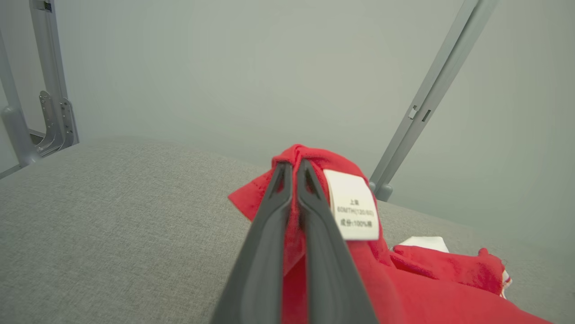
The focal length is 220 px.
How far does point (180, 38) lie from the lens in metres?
0.46

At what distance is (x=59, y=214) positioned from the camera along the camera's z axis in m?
0.20

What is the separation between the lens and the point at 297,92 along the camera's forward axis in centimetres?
51.5

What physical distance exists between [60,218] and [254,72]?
0.41 meters

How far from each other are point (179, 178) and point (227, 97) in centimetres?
29.4

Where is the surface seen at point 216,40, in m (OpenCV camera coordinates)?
(-0.151, -0.248, 0.464)

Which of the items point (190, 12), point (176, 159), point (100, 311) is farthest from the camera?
point (190, 12)

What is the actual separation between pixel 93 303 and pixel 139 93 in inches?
19.96

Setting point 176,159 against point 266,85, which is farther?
point 266,85

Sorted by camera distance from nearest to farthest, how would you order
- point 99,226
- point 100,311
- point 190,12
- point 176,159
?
1. point 100,311
2. point 99,226
3. point 176,159
4. point 190,12

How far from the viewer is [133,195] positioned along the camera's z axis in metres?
0.24

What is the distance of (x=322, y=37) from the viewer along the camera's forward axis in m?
0.46

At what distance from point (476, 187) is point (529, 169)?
14.6 cm

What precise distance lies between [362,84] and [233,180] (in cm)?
37.2

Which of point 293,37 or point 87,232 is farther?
point 293,37

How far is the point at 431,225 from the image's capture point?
0.34 metres

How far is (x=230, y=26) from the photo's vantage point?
1.481ft

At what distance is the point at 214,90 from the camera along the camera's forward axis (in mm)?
518

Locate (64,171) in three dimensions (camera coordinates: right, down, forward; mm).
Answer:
(-265, 18, 248)

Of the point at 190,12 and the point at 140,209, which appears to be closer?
the point at 140,209

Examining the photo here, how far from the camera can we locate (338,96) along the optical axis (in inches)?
20.38

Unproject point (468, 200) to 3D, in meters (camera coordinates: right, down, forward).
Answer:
(0.544, 0.133, 0.643)

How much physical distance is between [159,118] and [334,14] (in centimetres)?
47.8
